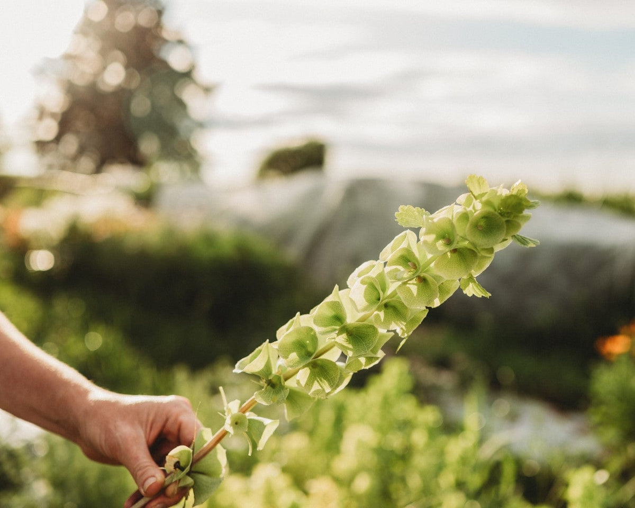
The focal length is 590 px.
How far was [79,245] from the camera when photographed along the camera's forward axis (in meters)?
6.56

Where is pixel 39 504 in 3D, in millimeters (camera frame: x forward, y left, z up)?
(2250, 1054, -950)

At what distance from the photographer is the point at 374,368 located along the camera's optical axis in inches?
185

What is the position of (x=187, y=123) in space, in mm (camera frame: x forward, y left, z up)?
(22828, 5008, 5028)

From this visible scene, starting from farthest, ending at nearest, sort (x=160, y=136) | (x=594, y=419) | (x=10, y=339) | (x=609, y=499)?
(x=160, y=136) → (x=594, y=419) → (x=609, y=499) → (x=10, y=339)

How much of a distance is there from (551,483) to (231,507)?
193 cm

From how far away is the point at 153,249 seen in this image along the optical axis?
614 cm

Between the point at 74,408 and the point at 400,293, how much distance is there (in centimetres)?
71

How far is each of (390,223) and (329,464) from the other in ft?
15.8

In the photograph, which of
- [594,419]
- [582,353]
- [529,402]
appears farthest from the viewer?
[582,353]

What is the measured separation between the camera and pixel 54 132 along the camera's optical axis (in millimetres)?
22609

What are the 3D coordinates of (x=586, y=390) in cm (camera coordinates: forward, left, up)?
(523, -238, -120)

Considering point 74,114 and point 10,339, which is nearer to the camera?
point 10,339

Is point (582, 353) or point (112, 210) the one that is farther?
point (112, 210)

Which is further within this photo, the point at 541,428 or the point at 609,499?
the point at 541,428

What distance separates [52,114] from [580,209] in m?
20.8

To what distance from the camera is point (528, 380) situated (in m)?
5.36

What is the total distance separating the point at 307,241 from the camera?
293 inches

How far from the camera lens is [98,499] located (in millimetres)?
2281

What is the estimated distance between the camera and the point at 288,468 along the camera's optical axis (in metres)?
2.67

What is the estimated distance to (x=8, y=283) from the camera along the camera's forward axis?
672 centimetres

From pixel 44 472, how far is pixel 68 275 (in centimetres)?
457

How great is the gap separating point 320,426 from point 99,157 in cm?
2170
